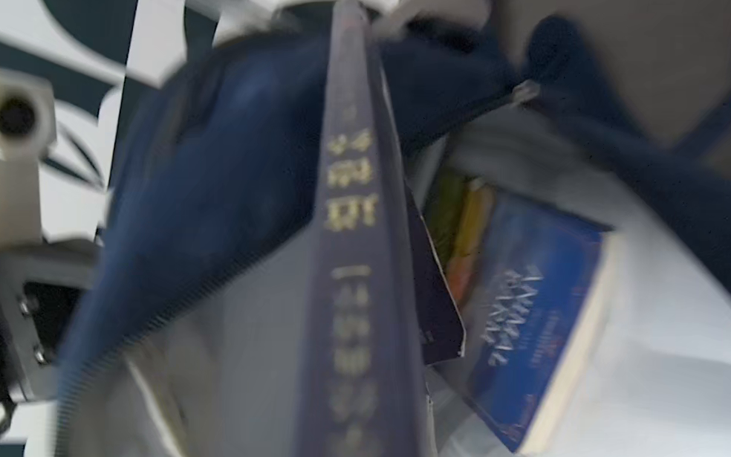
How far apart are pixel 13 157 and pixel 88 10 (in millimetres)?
605

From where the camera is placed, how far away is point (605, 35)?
16.00 inches

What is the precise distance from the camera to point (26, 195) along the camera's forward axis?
24.8cm

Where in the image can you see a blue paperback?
[541, 316]

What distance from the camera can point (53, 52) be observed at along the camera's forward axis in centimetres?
71.7

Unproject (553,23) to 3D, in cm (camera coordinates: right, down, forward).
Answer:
(16.3, -16.2, 44.9)

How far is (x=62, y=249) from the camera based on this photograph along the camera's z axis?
0.24m

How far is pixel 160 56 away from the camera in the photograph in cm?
78.4

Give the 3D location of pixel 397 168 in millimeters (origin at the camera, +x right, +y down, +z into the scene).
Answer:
(6, -9, 89)

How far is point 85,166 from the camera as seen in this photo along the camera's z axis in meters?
0.73

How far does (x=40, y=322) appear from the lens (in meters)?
0.22

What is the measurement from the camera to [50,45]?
0.72 meters
